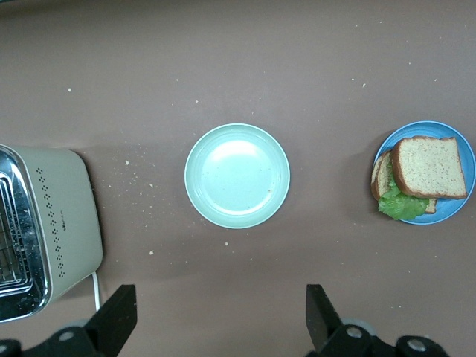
What's the move from fingertips to the blue plate at pixel column 236, row 166, per gripper axis? Reply in plain English.
=> To touch the blue plate at pixel column 236, row 166, the robot must shift its gripper 0.3 cm right, 5.6 cm up and 40.1 cm forward.
State the lateral offset of the toaster at pixel column 50, row 233 with respect to the gripper tips. Reply in plain English.
=> The left-right offset of the toaster at pixel column 50, row 233 with respect to the end effector is 26.5 cm left.
How much further along its pointing direction must the tool tip go to reach the level of the toaster at pixel column 50, row 233? Reply in plain English.
=> To be level with the toaster at pixel column 50, row 233, the gripper must still advance 24.6 cm.
